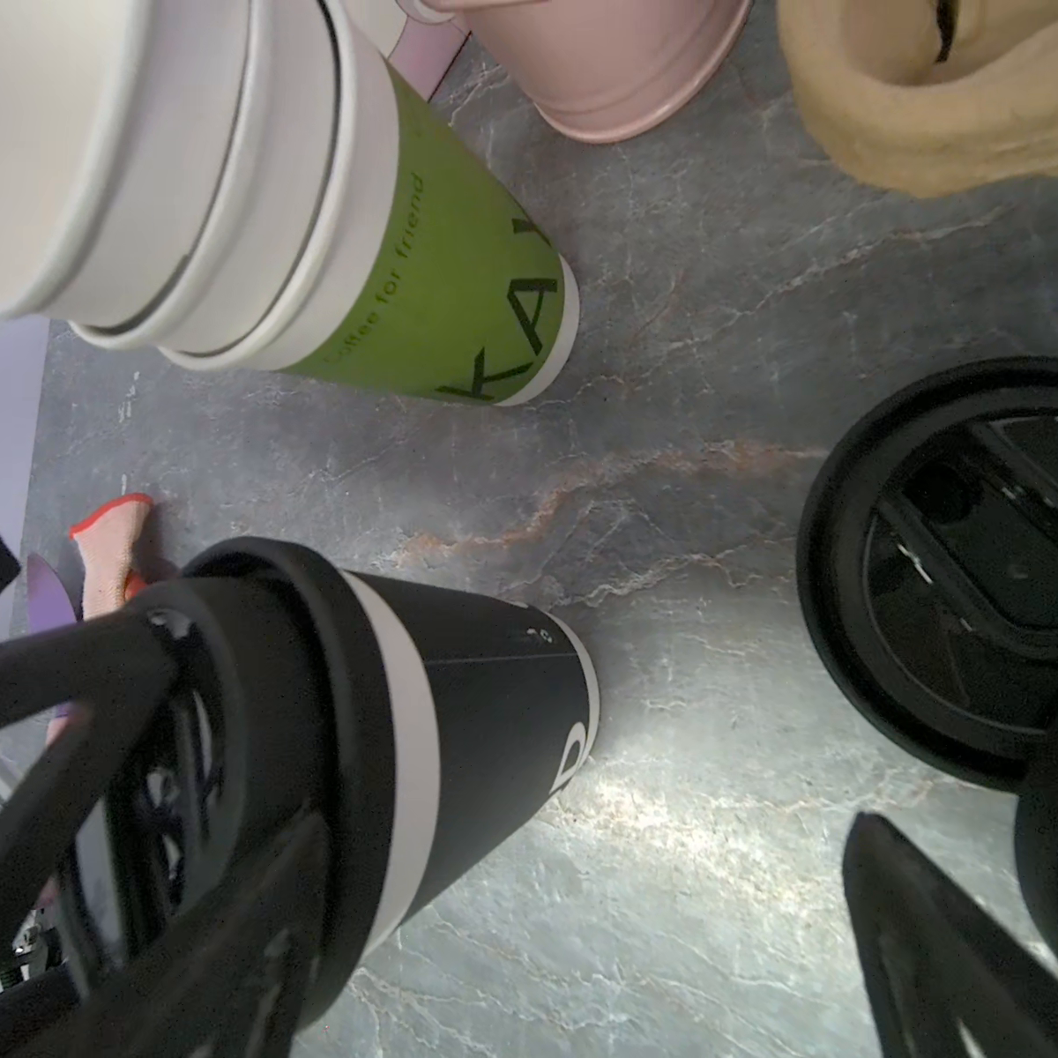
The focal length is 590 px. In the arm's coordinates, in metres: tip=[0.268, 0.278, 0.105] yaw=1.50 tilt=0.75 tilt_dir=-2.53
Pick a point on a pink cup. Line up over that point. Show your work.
Pink cup: pixel (608, 63)
Spot straight below the gripper: (747, 725)
Error right in the picture ≈ -0.029 m
Error up in the picture ≈ 0.184 m
Picture right, in the arm's axes = (cos(yaw), sin(yaw)) = (cos(1.50), sin(1.50)) = (0.071, 0.997)
Picture up, in the arm's axes = (-sin(yaw), cos(yaw)) = (-0.997, 0.071)
Move = error right × picture right + error up × picture up = -0.029 × (0.071, 0.997) + 0.184 × (-0.997, 0.071) = (-0.186, -0.016) m
Goal = tip + move = (0.268, 0.278) + (-0.186, -0.016) = (0.082, 0.262) m
Distance to move = √((-0.186)² + (-0.016)²) = 0.187 m
Lined up already (within 0.02 m)? 0.187 ≥ 0.02, so no
